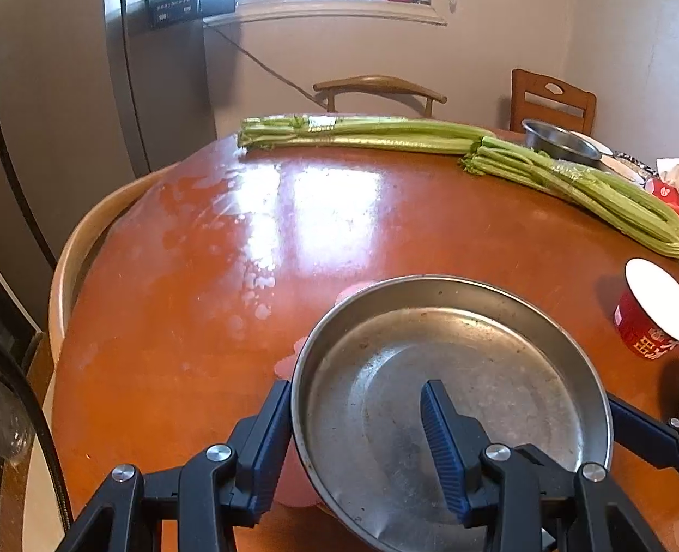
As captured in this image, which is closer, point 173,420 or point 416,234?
point 173,420

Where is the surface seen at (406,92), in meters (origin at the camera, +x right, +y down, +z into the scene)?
(0.247, -0.715, 1.138)

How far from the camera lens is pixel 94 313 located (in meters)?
0.252

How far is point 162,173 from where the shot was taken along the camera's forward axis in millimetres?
547

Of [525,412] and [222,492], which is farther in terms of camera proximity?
[525,412]

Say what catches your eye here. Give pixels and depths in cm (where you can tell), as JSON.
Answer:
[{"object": "table", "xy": [310, 227], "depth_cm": 34.2}, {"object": "large steel pan", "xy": [452, 401]}, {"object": "pink plate", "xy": [291, 483]}]

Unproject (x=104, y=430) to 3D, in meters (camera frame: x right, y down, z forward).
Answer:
(-0.171, 0.105, 0.176)

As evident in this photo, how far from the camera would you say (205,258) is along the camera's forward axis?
30.7 centimetres

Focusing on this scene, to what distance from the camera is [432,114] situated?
1246 mm

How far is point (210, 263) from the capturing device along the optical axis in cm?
30.0

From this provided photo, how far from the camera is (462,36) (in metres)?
1.013

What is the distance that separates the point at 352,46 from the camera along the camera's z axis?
1.061m

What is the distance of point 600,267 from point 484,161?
233 mm

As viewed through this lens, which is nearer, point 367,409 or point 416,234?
point 367,409

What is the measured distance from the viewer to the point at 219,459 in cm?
7.2

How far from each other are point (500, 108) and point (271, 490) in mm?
1559

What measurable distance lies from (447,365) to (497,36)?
4.781ft

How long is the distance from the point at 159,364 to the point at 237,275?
0.106 metres
